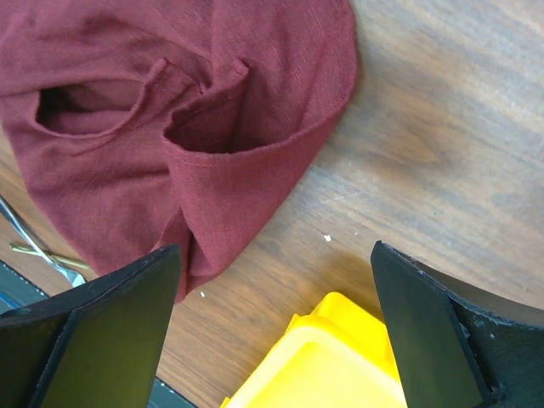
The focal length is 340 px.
Pixel [513, 390] and pixel [522, 105]: which is further from the camera?
Answer:
pixel [522, 105]
Please give distance of pixel [484, 359] from pixel [513, 390]. Answer in cm. Digits only.
Answer:
0.7
Please verify whether the lens is less than 40 cm from pixel [487, 122].
Answer:
Yes
For this photo, is pixel [233, 259] or pixel [484, 359] closer to the camera?
Answer:
pixel [484, 359]
